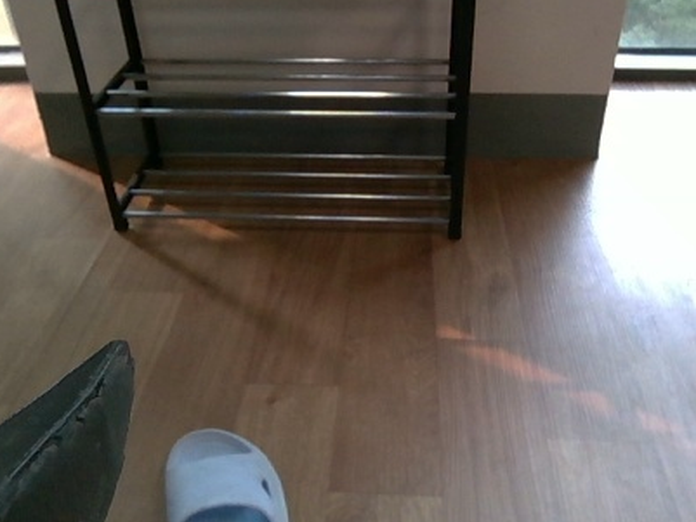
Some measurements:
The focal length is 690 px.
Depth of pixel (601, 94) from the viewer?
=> 108.5 cm
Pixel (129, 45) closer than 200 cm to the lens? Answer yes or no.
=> yes
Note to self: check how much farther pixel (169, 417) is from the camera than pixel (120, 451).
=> 65.7 cm
